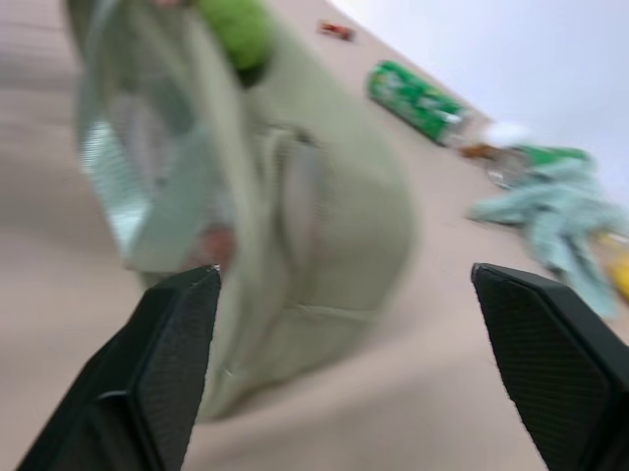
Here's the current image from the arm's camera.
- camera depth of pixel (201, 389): 84 mm
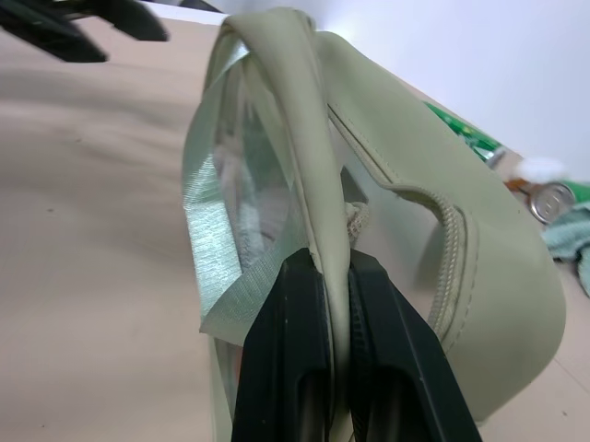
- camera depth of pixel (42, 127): 318 mm
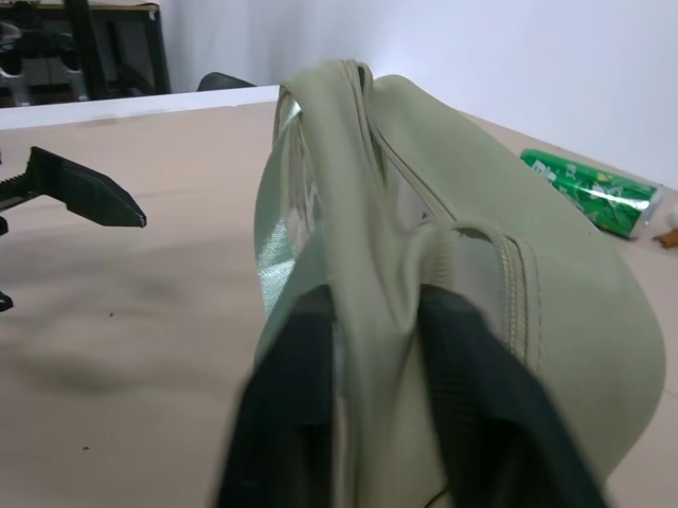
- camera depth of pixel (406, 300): 90 mm
